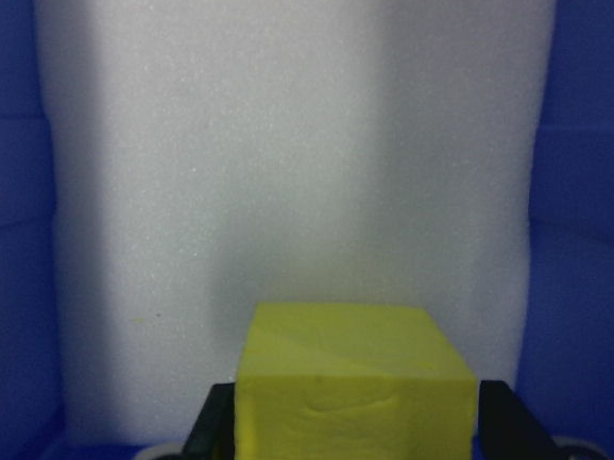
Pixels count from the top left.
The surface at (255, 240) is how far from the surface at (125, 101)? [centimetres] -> 6.4 cm
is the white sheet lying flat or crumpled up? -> lying mostly flat
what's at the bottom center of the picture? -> a yellow block-like object
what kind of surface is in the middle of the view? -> it's a pale whitish, foam-like sheet with blue sides around it.
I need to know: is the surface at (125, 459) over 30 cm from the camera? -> No
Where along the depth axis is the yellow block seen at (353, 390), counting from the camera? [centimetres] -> 12.5 cm
